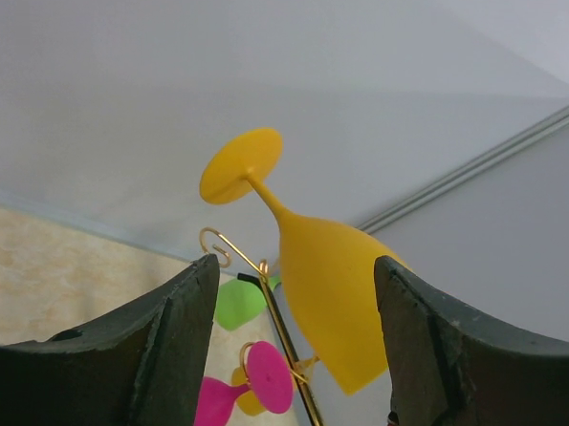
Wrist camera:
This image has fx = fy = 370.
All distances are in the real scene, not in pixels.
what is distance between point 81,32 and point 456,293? 835 mm
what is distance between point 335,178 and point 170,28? 451 mm
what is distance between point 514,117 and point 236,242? 690 mm
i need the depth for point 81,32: 428 mm
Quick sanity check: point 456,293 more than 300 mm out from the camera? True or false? true
